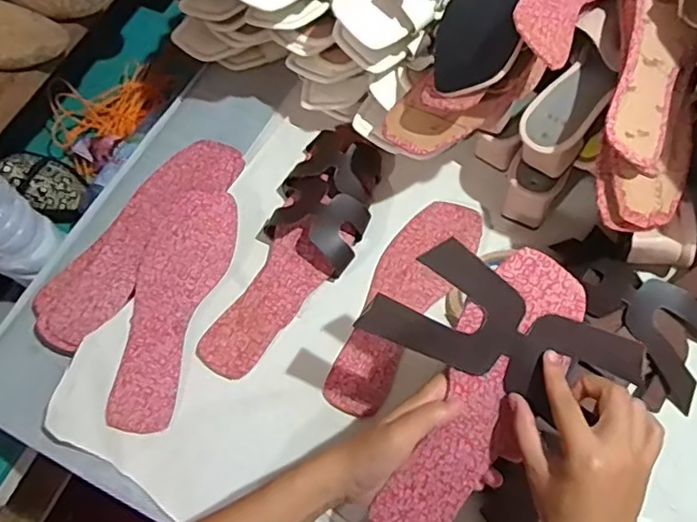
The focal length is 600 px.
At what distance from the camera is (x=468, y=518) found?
523 millimetres

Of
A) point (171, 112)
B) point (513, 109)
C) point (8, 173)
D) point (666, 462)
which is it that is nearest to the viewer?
point (666, 462)

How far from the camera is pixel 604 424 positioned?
0.385m

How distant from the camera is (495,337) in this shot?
43.1 cm

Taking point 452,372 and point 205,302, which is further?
point 205,302

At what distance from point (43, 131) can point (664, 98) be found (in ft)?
2.796

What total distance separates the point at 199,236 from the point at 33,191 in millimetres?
340

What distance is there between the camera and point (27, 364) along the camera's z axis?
0.622m

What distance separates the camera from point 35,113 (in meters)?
0.913

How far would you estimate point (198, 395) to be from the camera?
0.595 meters

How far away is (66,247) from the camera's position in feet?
2.249

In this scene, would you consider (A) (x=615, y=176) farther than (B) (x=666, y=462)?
No

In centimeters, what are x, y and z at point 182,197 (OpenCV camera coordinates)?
(-17.5, -6.8, 65.0)

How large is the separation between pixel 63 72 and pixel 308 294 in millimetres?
613

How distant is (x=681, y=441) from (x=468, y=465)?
0.767 feet

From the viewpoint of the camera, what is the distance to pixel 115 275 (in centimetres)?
63.1

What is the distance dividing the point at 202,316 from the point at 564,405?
0.372 m

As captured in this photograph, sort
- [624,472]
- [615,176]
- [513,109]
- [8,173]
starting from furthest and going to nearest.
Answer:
1. [8,173]
2. [513,109]
3. [615,176]
4. [624,472]

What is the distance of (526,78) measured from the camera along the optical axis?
533 mm

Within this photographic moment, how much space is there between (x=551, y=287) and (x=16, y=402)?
1.679 feet

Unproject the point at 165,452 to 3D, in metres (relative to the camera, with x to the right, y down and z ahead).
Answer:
(-0.167, 0.176, 0.579)

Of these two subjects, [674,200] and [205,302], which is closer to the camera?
[674,200]

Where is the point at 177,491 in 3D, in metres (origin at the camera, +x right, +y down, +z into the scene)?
(-0.152, 0.207, 0.567)
